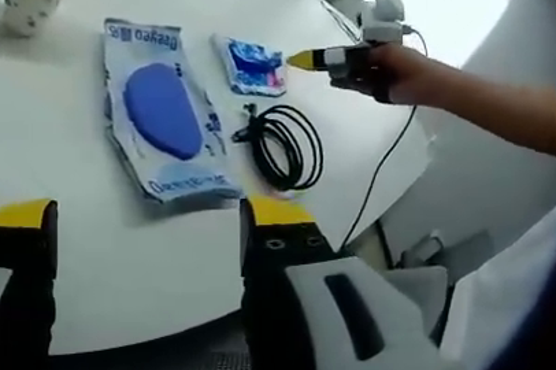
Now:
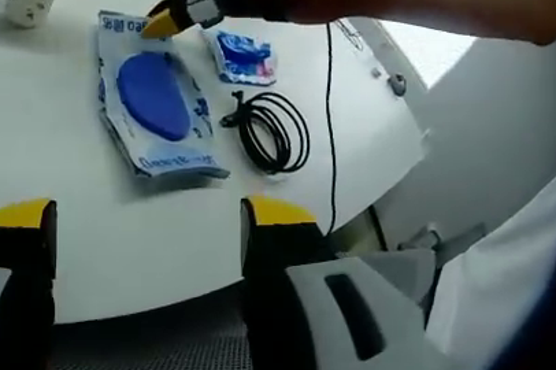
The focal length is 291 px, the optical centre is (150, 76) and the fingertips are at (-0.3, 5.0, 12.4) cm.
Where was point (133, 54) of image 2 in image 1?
[141, 65]
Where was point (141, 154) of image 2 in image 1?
[151, 176]
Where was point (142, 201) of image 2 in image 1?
[150, 225]
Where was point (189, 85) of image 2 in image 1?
[201, 99]
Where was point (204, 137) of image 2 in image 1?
[216, 155]
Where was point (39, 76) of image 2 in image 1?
[40, 87]
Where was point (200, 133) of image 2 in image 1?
[212, 151]
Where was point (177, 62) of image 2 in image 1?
[188, 74]
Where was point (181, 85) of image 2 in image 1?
[192, 99]
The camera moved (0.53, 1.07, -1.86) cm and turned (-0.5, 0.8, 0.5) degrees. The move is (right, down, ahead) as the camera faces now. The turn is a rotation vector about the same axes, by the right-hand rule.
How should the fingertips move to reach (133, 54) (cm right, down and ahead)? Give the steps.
Same point in image 1: (141, 65)
Lens distortion: small
Without the rotation = (141, 65) rotated by (0.5, -0.8, -0.5) degrees = (137, 63)
Disparity in y = 63 - 54 = 9 px, too small to triangulate
Depth ≈ 33.1 cm
Right of the camera = (x - centre x) × depth / focal length = (133 - 150) × 33.1 / 291 = -1.9 cm
Down from the camera = (y - centre y) × depth / focal length = (54 - 76) × 33.1 / 291 = -2.5 cm
From the fingertips = (right, down, depth) - fingertips = (-1.9, -2.5, 33.1) - (-0.3, 5.0, 12.4) = (-1.6, -7.5, 20.7) cm
Between the fingers? no
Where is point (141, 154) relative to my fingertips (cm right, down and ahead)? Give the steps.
Same point in image 1: (151, 176)
Lens distortion: too large to triangulate
Depth ≈ 23.8 cm
Right of the camera = (x - centre x) × depth / focal length = (141 - 150) × 23.8 / 291 = -0.7 cm
Down from the camera = (y - centre y) × depth / focal length = (154 - 76) × 23.8 / 291 = 6.4 cm
From the fingertips = (right, down, depth) - fingertips = (-0.7, 6.4, 23.8) - (-0.3, 5.0, 12.4) = (-0.4, 1.4, 11.4) cm
Between the fingers? no
